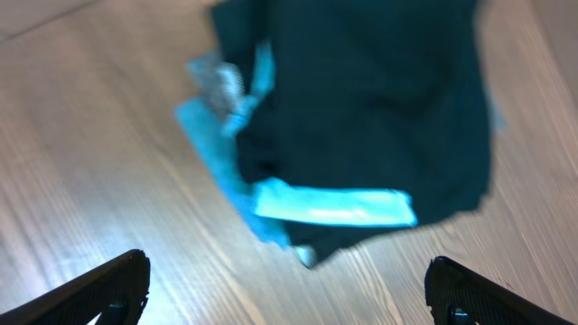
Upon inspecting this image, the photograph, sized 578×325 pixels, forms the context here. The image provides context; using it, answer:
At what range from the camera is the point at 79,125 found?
339 mm

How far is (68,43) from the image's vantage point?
336 millimetres

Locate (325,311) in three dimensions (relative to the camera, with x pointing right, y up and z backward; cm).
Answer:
(4.7, -19.5, -38.5)

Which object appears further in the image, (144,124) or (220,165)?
(144,124)

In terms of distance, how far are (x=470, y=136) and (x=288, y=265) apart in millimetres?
260

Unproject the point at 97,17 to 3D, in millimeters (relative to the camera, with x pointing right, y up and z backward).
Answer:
(-225, 171, -340)

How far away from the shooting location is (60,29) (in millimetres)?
334

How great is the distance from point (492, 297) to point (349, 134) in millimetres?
186

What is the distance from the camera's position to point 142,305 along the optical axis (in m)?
0.09

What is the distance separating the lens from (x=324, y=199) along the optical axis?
27.7cm

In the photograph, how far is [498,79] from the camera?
41.3 cm

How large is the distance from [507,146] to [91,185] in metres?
0.55

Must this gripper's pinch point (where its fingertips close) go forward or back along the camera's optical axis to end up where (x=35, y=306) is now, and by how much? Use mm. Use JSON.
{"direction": "back", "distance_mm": 37}

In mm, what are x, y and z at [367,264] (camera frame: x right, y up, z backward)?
(103, -136, -391)

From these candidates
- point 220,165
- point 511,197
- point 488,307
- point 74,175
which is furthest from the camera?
point 511,197

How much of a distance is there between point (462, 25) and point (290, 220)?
218 millimetres

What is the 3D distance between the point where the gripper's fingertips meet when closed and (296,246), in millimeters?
211

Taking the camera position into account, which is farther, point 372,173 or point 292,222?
point 292,222

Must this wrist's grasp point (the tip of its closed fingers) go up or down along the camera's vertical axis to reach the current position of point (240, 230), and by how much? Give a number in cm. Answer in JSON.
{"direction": "down", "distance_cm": 5.1}

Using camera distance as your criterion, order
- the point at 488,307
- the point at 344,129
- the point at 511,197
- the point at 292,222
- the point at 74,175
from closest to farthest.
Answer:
the point at 488,307 → the point at 344,129 → the point at 292,222 → the point at 74,175 → the point at 511,197

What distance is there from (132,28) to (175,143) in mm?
146

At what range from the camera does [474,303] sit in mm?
72

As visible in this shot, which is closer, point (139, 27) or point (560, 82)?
point (139, 27)

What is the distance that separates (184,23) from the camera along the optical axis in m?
0.35

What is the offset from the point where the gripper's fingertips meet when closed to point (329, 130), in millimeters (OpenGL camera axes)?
(33, 60, -143)

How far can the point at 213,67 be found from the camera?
1.011ft

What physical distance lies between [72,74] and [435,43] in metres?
0.38
